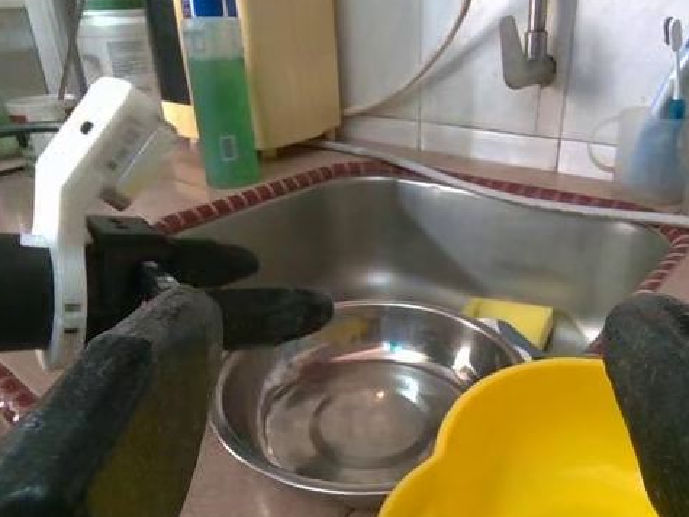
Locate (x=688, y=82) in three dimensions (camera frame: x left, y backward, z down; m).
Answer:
(-0.290, -0.486, -0.149)

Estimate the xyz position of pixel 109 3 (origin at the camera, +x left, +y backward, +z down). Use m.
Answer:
(0.343, -0.879, -0.371)

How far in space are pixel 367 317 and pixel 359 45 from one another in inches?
21.87

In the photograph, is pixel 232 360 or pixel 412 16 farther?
pixel 412 16

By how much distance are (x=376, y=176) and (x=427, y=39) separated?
7.03 inches

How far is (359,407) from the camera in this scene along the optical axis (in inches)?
12.13

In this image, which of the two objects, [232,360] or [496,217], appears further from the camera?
[496,217]

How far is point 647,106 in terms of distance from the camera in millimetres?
544

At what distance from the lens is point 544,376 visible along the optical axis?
0.656 ft

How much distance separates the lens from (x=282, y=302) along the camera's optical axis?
9.37 inches

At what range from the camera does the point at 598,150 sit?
62.0 cm

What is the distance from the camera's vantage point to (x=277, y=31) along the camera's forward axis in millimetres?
704

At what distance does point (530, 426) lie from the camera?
19.9 cm

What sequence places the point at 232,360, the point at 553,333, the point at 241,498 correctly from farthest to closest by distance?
1. the point at 553,333
2. the point at 232,360
3. the point at 241,498

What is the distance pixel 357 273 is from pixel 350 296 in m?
0.03

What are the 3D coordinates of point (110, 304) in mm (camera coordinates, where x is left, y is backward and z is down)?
(92, -232, 18)

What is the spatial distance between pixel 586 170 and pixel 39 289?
0.57m

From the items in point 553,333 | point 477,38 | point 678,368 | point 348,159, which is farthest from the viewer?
point 348,159

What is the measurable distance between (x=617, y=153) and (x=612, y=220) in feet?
0.23

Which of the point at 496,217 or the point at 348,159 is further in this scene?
the point at 348,159

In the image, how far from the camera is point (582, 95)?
616mm

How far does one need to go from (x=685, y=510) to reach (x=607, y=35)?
24.07 inches

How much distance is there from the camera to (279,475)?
215mm
